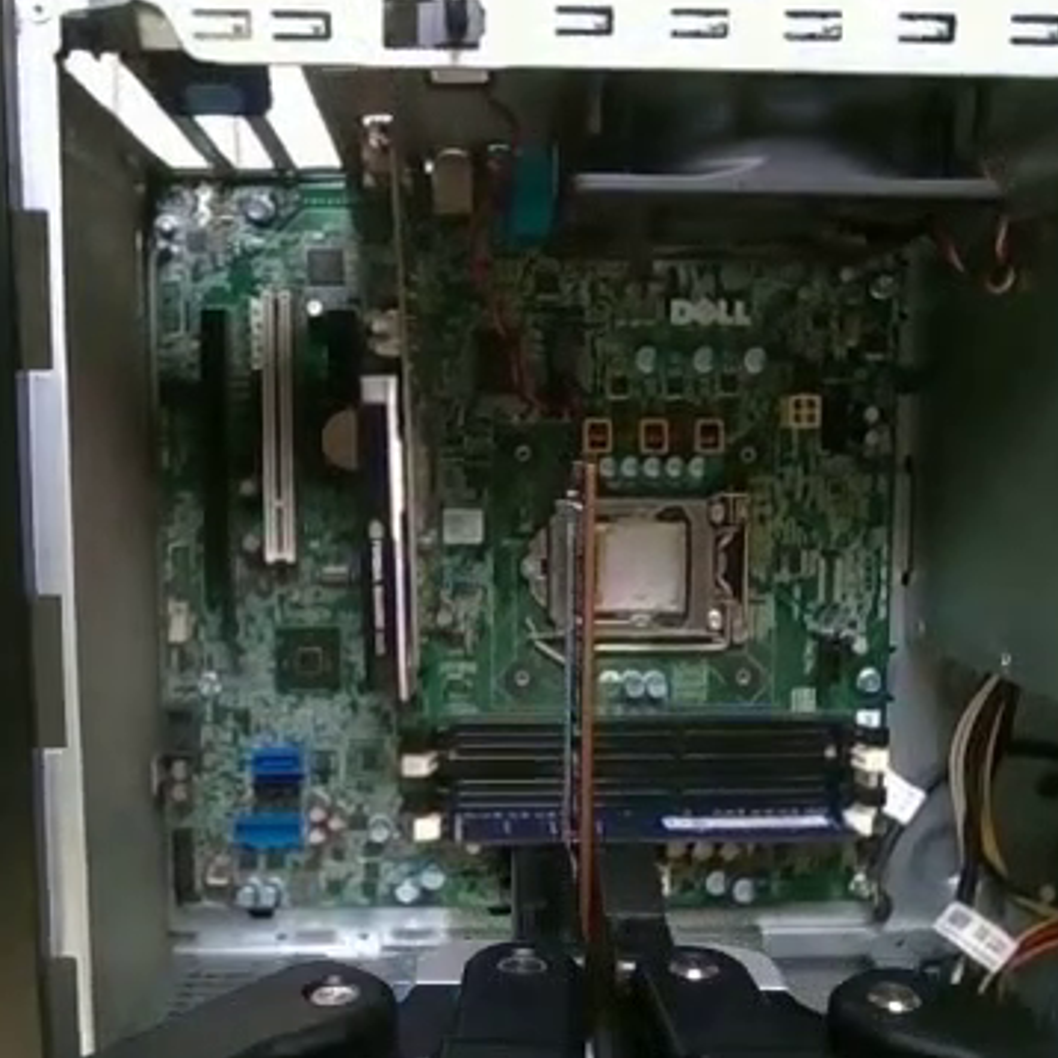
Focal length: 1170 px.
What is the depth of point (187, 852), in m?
0.40
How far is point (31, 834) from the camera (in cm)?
23.9
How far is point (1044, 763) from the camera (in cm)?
41.4
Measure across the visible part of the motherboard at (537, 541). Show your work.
True size ≈ 24.4 cm
Edges: (163, 546), (890, 537)
Apparent size = sqrt((890 - 163)^2 + (546 - 537)^2) = 727 px
